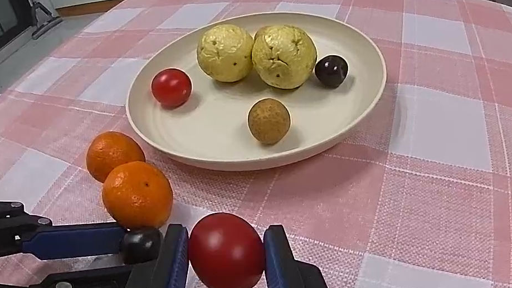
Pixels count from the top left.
Guess how far the cloth at (479, 199) is from the lens. Say it as you would aloud. six inches
Guess how far the plate at (203, 133) is from the lens. Say it as you would aloud. nine inches
Guess how far the red cherry tomato at (225, 249) is from the lens. Say it as you would aloud. four inches
How broad is the red cherry tomato at (225, 249)? Say it as you would aloud. one inch
